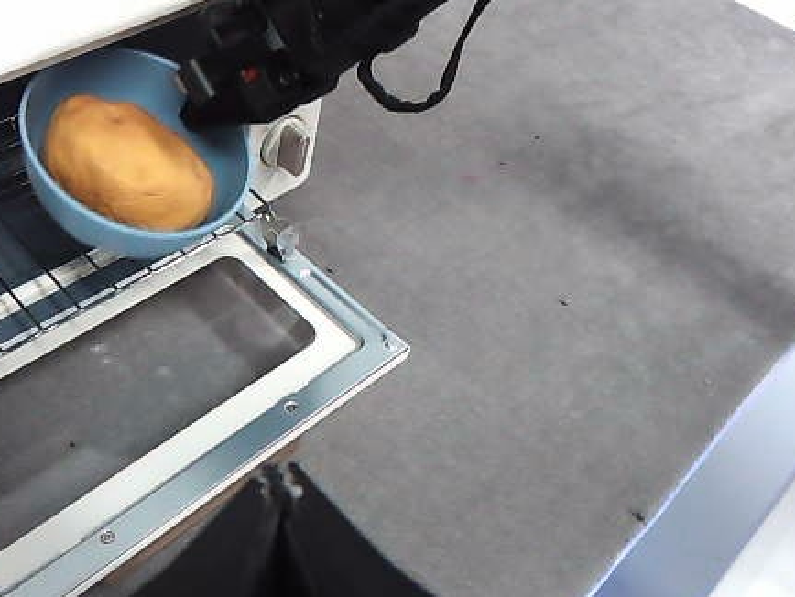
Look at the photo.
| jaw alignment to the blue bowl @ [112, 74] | left 0.093 m, then up 0.039 m |
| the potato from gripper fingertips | 0.345 m |
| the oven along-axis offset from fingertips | 0.344 m |
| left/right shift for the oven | left 0.154 m |
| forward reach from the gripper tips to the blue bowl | 0.376 m |
